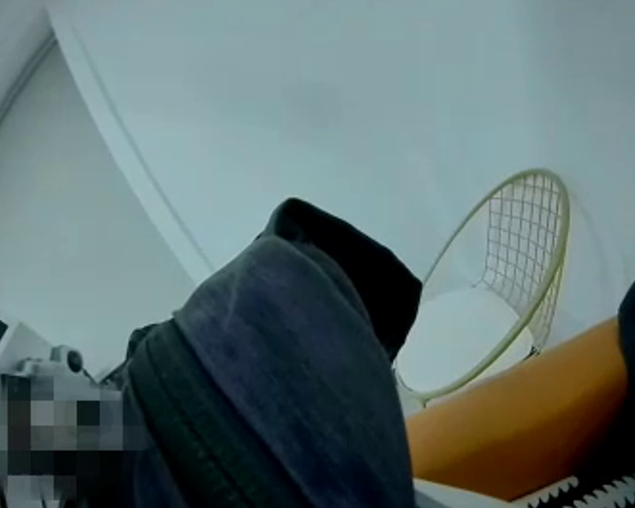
The picture puts the point at (574, 290) at a depth of 0.439 metres.
The distance from the camera to the point at (388, 213) is 1.128 metres.
The point at (388, 213) and the point at (246, 96) sit about 0.713 metres from each other.
From where the picture was taken, the point at (246, 96) is about 1.141 metres away.
The point at (576, 215) has a depth from the camera of 0.400 metres.
